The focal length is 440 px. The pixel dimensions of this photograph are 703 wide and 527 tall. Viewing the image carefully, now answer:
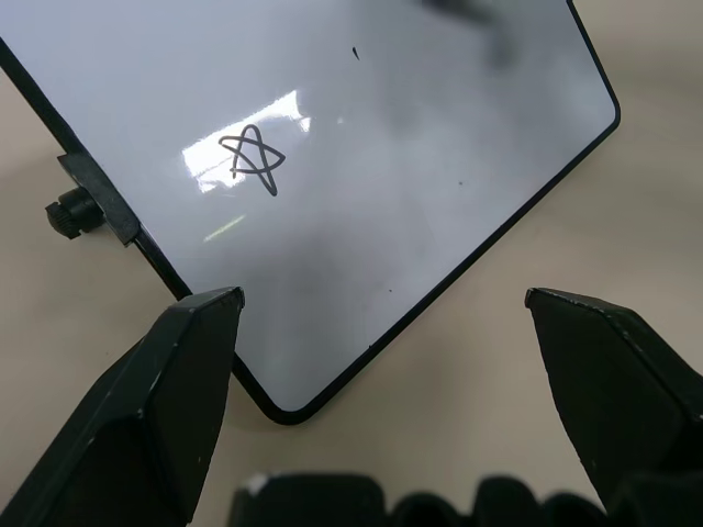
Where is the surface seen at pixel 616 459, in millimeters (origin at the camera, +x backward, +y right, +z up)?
(-72, 44, -32)

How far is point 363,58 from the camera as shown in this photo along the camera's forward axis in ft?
0.616

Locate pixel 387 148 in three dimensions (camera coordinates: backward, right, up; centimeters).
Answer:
(-19.0, 1.6, 5.1)

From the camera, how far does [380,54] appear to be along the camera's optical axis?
192 mm

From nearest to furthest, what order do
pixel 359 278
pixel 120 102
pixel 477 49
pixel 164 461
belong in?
pixel 164 461, pixel 120 102, pixel 359 278, pixel 477 49

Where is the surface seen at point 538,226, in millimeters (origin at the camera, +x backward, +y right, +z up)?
(-230, 100, 21)

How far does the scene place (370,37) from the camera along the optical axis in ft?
0.624

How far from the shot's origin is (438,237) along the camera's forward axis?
0.199 metres

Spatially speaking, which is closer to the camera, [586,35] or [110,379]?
[110,379]

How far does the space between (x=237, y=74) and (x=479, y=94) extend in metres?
0.121

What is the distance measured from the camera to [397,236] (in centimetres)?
18.9

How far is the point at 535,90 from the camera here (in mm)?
236

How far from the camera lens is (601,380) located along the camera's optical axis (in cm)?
7.6

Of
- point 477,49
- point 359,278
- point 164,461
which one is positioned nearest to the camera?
point 164,461

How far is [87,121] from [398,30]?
0.136 metres

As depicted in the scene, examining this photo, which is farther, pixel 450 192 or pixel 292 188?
pixel 450 192

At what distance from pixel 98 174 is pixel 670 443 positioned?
0.159 m

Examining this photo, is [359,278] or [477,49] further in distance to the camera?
[477,49]

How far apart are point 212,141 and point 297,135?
0.033m

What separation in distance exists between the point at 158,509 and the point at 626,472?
7.4cm

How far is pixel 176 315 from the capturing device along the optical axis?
0.076m

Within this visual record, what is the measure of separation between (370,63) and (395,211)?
6.6 cm

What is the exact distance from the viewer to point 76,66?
14.0cm
